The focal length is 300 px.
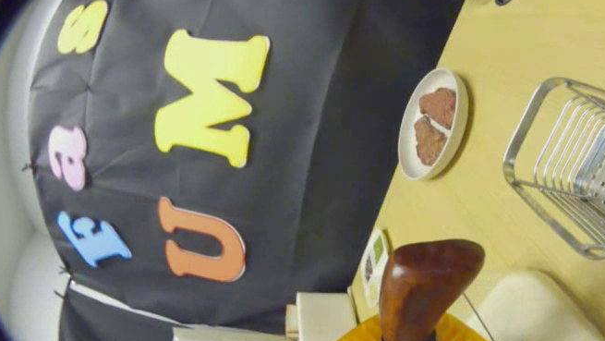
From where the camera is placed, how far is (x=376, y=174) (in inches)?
28.60

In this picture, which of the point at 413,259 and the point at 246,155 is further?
the point at 246,155

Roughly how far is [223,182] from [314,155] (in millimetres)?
275

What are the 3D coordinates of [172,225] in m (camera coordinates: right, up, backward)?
(-0.436, -0.179, -0.888)

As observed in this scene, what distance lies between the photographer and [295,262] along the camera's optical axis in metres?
0.874

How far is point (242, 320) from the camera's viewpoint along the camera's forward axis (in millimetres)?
981

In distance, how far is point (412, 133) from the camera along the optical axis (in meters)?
0.538

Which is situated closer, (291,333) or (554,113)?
(554,113)

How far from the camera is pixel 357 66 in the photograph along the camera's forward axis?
627 mm

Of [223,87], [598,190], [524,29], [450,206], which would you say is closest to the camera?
[598,190]

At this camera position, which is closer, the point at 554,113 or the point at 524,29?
the point at 554,113

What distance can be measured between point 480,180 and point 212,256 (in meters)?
0.834

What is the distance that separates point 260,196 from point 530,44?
28.41 inches

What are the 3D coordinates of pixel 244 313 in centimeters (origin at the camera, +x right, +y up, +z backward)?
(-25.4, -56.9, -97.0)

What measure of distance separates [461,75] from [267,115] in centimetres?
45.8

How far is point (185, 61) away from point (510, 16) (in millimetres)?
737

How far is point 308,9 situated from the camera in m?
0.591

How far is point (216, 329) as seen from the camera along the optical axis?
0.976 metres

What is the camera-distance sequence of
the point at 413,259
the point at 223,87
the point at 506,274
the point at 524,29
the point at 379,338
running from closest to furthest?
the point at 413,259
the point at 379,338
the point at 506,274
the point at 524,29
the point at 223,87

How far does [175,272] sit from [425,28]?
1.109 m

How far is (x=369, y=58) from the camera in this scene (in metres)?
0.615

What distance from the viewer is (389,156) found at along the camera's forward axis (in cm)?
70.2

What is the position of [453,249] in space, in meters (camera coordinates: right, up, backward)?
(0.043, -0.026, -0.075)
